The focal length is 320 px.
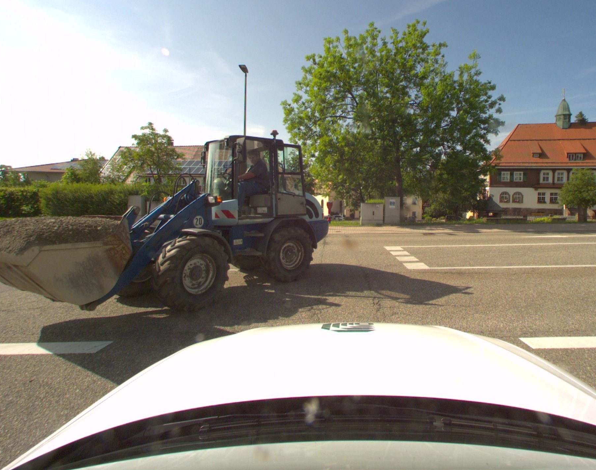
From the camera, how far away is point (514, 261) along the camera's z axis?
7.08 m

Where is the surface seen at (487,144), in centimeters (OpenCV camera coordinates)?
(1055, -493, 1609)

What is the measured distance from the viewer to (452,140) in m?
15.5

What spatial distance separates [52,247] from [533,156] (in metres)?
65.1

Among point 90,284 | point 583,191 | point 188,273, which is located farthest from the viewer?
point 583,191

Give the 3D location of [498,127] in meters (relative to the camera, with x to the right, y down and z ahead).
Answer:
(12.23, -6.45, 17.47)

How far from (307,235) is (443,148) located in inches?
509

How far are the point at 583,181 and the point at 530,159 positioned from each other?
419 inches

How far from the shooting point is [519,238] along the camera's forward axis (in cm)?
1073

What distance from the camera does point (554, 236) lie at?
36.4ft

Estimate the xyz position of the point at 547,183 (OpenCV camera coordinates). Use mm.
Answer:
(42712, -8543, 48673)

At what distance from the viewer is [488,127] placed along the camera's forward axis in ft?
54.5

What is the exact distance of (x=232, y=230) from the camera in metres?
6.32

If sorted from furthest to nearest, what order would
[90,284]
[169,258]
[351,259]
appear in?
[351,259] → [169,258] → [90,284]

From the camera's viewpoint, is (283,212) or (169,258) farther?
(283,212)

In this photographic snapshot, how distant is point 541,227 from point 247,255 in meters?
13.9

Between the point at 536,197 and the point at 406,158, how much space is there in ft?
155

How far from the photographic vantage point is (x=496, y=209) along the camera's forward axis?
45.4 meters

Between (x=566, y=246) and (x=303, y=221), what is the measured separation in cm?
829

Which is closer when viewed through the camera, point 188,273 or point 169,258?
point 188,273

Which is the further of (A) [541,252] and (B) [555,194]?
(B) [555,194]

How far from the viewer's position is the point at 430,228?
14.0m

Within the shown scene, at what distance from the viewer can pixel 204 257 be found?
17.1 ft
